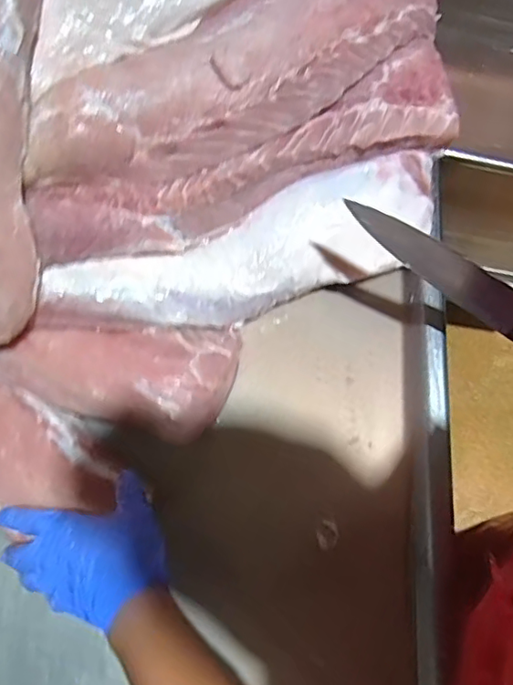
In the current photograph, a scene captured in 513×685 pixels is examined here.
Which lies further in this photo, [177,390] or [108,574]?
[177,390]

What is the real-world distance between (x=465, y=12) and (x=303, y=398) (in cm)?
120.7

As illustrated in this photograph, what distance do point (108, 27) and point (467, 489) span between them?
4.049 ft

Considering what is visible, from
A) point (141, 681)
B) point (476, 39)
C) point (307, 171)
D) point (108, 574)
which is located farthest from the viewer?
point (476, 39)

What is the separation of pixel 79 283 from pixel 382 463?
0.35m

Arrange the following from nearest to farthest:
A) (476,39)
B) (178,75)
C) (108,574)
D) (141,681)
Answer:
(141,681)
(108,574)
(178,75)
(476,39)

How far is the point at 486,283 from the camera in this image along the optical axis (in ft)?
1.70

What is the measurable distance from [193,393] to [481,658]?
0.34 meters

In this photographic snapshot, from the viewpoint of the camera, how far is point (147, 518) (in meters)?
0.48

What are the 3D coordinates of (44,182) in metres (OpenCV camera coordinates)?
(-0.186, -0.143, 0.558)

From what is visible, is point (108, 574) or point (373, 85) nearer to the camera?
point (108, 574)

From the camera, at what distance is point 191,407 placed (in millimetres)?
582

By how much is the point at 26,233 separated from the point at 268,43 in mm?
281

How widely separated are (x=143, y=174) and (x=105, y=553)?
13.53 inches

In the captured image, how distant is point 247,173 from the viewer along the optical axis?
0.59 meters

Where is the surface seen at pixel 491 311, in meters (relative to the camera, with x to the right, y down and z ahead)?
(0.227, -0.029, 0.532)

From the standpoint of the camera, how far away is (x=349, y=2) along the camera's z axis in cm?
59.0

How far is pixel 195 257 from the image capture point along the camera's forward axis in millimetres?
618

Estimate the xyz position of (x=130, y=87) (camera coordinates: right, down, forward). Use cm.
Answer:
(-10.7, -22.7, 54.8)

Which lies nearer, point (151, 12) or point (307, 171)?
point (151, 12)

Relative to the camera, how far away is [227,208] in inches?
24.11

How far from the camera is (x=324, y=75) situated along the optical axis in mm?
593

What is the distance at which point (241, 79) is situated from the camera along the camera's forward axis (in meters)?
0.56
